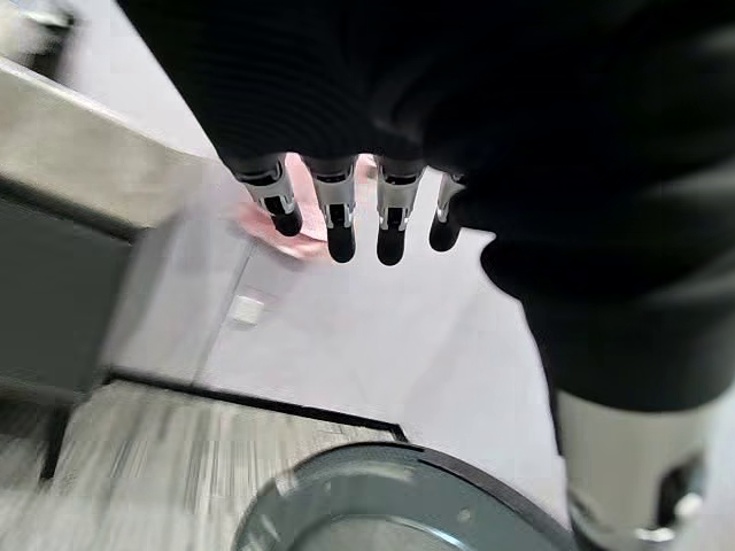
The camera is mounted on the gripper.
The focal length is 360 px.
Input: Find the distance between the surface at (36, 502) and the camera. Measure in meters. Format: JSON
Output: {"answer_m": 0.65}
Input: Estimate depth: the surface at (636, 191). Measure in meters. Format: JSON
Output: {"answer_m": 0.07}
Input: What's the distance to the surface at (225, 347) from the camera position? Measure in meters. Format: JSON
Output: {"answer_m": 1.09}
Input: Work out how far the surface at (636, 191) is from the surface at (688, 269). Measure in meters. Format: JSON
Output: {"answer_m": 0.02}
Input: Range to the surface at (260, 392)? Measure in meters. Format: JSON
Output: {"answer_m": 1.15}
